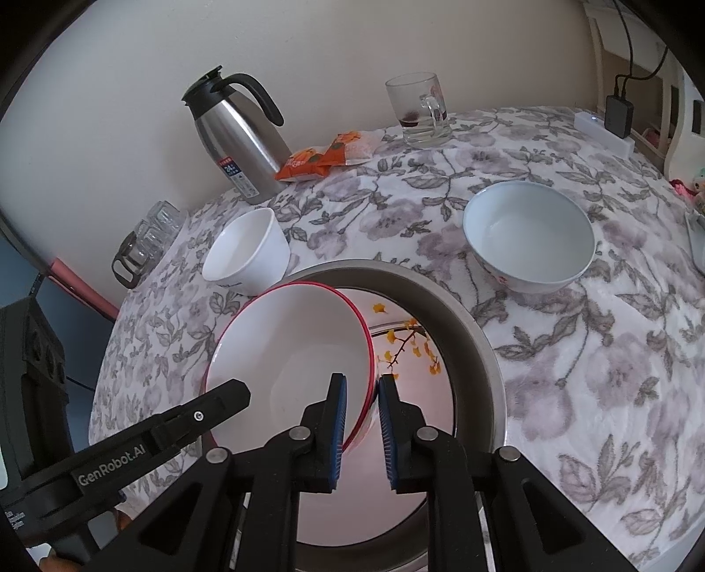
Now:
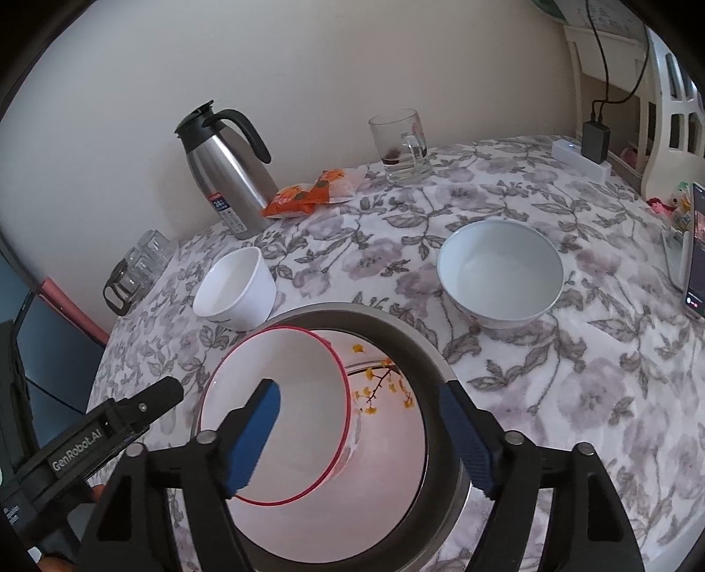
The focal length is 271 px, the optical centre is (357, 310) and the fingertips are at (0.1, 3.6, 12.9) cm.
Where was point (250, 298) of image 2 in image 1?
[262, 260]
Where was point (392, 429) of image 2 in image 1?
[416, 397]
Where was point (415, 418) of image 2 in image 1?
[442, 385]
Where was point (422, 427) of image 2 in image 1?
[451, 395]
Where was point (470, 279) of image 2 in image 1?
[497, 240]
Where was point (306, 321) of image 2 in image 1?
[324, 278]
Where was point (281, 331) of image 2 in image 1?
[300, 286]
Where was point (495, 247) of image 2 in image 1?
[522, 209]
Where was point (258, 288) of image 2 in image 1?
[271, 250]
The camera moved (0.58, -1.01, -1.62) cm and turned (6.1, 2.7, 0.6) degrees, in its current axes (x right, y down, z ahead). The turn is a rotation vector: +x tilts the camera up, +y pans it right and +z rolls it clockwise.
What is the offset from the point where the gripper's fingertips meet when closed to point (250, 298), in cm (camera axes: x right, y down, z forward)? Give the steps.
Match in image 1: (262, 260)
Lens distortion: small
With the camera's turn undone = (262, 260) rotated by (-6.1, -2.7, -0.6) degrees = (248, 290)
Parallax in y = 290 - 298 = -8 px, too small to triangulate
Depth ≈ 29.7 cm
Right of the camera ≈ -12.3 cm
Down from the camera ≈ -1.3 cm
From the fingertips = (right, down, depth) - fingertips = (-12.3, -1.3, 29.7) - (0.1, 3.6, 12.9) = (-12.4, -4.9, 16.8) cm
Would the fingertips close on that exact spot? no
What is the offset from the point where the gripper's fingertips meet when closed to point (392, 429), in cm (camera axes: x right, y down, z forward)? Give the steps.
Match in image 1: (416, 397)
Lens distortion: small
With the camera's turn undone = (416, 397) rotated by (-6.1, -2.7, -0.6) degrees = (406, 428)
Parallax in x = 406 - 392 = 14 px
Pixels from centre = 406 - 357 = 49 px
Depth = (focal length * move right - pixels from centre * move ahead) / parallax = (271 * 0.58 - 49 * (-1.62)) / 14 = (157.18 - (-79.38)) / 14 = 236.56 / 14 = 16.9 cm
Right of the camera ≈ 2.4 cm
Down from the camera ≈ 8.0 cm
From the fingertips = (right, down, depth) - fingertips = (2.4, 8.0, 16.9) - (0.1, 3.6, 12.9) = (2.3, 4.4, 4.0) cm
Would the fingertips close on that exact spot? no
